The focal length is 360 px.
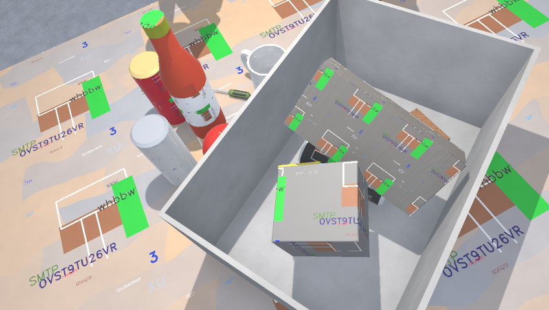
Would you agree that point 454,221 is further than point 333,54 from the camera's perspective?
No

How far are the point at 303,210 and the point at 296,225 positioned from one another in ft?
0.057

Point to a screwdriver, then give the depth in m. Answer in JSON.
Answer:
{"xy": [236, 93], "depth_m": 0.640}

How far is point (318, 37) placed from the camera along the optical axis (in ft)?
1.677

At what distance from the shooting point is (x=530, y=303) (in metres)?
0.439

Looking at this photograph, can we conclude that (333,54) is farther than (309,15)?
No

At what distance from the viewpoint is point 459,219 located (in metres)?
0.332

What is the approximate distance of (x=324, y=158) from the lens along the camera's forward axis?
510 mm

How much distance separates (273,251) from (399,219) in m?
0.181

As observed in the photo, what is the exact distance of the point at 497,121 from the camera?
16.06 inches

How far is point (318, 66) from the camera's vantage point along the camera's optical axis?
1.839ft

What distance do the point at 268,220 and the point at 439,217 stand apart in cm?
23.4

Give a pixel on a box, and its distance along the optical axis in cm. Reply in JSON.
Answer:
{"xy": [375, 137], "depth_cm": 40.9}

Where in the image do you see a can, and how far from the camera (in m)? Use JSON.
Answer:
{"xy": [163, 147], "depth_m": 0.479}

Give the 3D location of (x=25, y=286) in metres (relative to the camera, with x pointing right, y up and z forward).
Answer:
(-0.369, -0.195, 0.538)

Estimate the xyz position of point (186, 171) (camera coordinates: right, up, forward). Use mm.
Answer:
(-133, -25, 548)

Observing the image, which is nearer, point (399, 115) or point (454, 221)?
point (454, 221)

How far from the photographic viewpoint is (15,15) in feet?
6.601

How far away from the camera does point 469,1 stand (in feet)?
2.242

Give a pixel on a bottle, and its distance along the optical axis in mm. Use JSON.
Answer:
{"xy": [183, 76], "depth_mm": 487}

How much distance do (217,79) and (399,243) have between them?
42.2 centimetres
